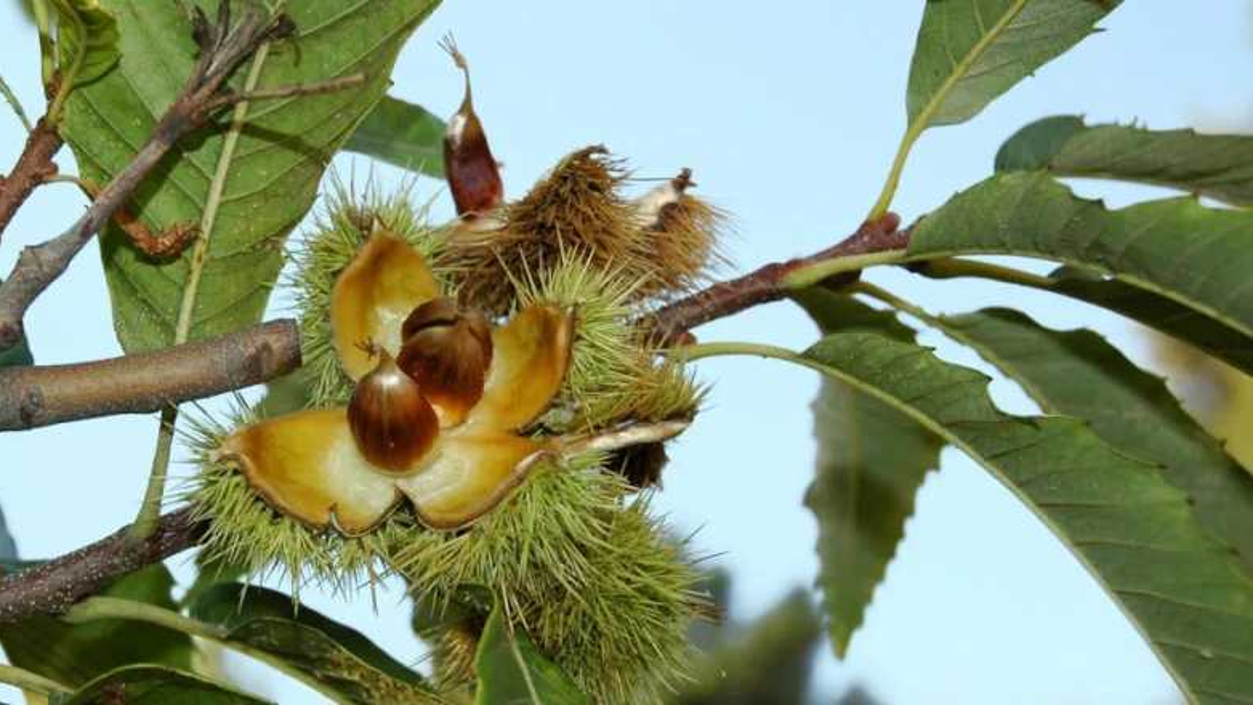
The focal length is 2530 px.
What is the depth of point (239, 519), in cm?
43.5
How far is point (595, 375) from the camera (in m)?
0.444
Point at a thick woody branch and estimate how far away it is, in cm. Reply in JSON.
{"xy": [117, 383], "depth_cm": 43.0}
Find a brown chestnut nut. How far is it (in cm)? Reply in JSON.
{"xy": [391, 418], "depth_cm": 43.6}
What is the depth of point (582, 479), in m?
0.433
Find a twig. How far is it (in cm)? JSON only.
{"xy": [781, 279], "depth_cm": 48.5}
